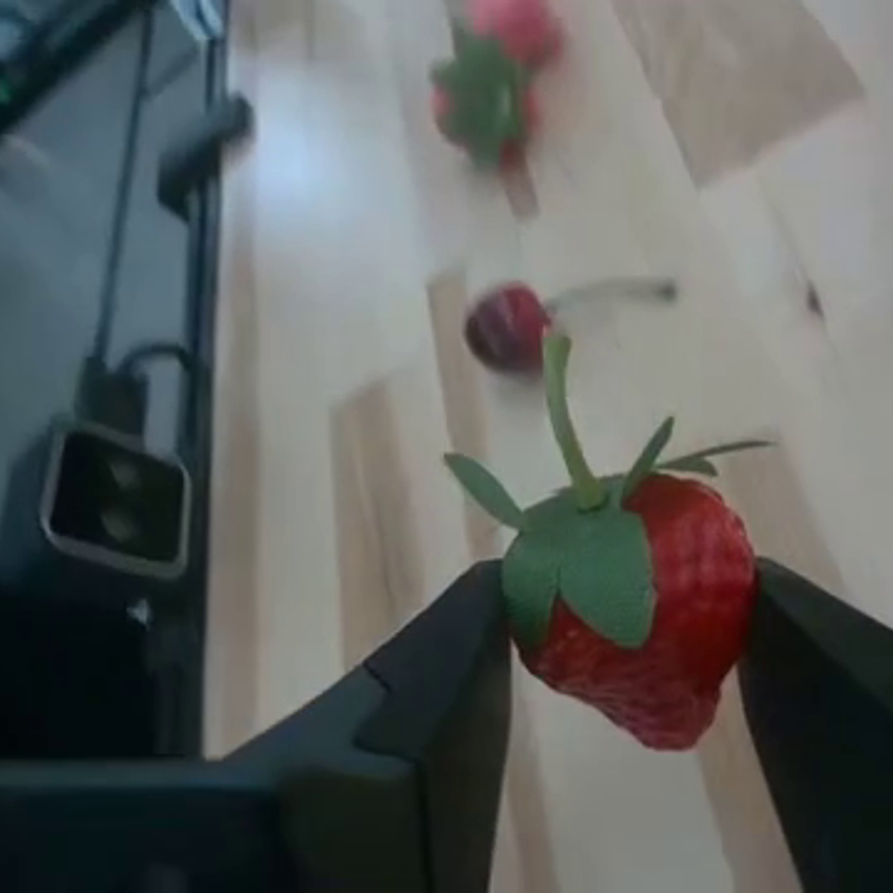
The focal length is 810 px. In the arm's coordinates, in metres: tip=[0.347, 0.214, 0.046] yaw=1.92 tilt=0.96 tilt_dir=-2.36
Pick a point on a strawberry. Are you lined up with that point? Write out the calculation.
Strawberry: pixel (636, 608)
Where the gripper would land if lowered vertically: (625, 588)
Error right in the image ~ 0.009 m
Error up in the image ~ -0.008 m
Image right, in the arm's axes = (cos(yaw), sin(yaw)) = (cos(1.92), sin(1.92)) = (-0.342, 0.940)
Image up, in the arm's axes = (-sin(yaw), cos(yaw)) = (-0.940, -0.342)
Move = error right * image right + error up * image up = 0.009 * (-0.342, 0.940) + (-0.008) * (-0.940, -0.342) = (0.004, 0.011) m
Target = tip + move = (0.347, 0.214) + (0.004, 0.011) = (0.351, 0.225) m
Length of the move = sqrt(0.004**2 + 0.011**2) = 0.012 m
Lined up (within 0.02 m)? 0.012 < 0.02, so yes
